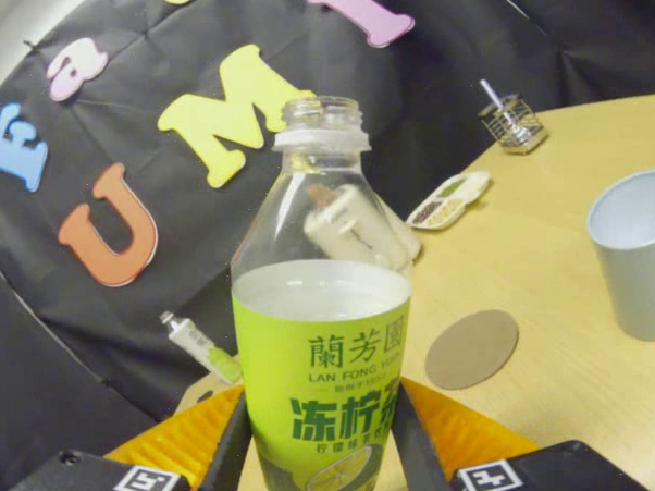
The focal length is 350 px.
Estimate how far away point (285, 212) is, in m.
0.11
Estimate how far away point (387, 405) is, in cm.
11.3
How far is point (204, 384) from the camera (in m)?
0.73
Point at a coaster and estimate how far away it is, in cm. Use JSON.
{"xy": [469, 353], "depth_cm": 27.9}
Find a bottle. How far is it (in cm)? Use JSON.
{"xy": [319, 266], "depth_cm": 10.2}
